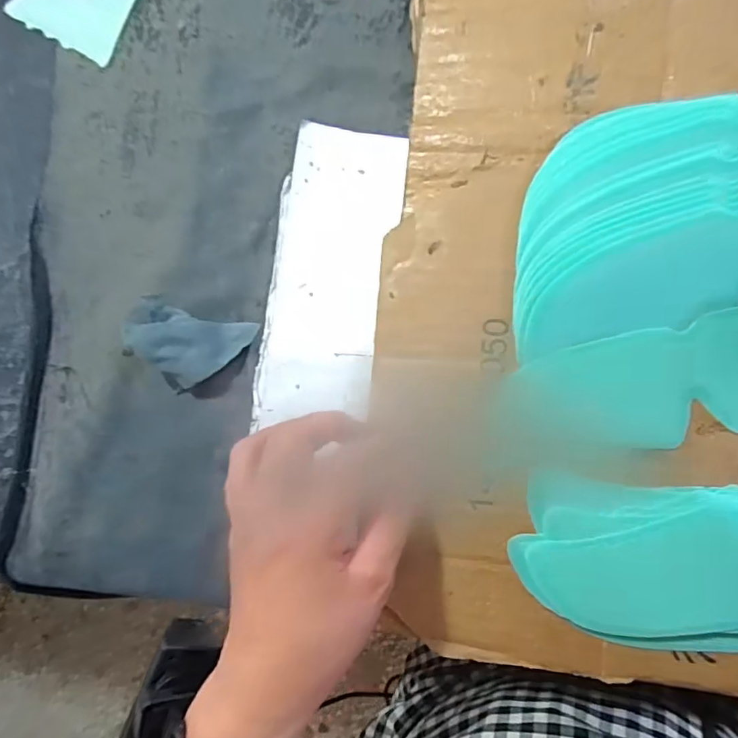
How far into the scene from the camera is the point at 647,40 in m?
0.303

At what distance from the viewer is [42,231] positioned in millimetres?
399

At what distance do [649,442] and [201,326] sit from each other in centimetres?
27.2

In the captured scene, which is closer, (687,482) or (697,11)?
(687,482)

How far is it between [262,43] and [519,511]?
1.106ft

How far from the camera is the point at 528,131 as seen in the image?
315mm

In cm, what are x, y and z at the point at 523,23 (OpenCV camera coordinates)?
(9.3, -19.7, 32.4)

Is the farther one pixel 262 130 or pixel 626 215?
pixel 262 130

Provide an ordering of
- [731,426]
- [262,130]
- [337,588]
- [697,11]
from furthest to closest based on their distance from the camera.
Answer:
[262,130]
[697,11]
[731,426]
[337,588]

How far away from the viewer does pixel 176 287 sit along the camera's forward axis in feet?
1.191

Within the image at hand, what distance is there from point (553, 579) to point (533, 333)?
134 millimetres

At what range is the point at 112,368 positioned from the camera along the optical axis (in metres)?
0.369

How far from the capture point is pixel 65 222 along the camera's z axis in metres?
0.395

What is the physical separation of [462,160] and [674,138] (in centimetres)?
11.5

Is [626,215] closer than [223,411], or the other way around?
[626,215]

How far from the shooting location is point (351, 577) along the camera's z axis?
0.769 feet

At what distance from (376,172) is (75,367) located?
232 millimetres

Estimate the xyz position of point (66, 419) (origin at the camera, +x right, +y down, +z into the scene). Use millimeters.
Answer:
(-190, 37, 372)

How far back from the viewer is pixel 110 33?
1.353 ft

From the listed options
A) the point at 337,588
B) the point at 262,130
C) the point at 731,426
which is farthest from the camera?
the point at 262,130

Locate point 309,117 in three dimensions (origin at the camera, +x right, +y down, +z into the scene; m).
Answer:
(-0.033, -0.155, 0.367)

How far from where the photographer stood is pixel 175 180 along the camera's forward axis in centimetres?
38.3

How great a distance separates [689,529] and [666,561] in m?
0.020
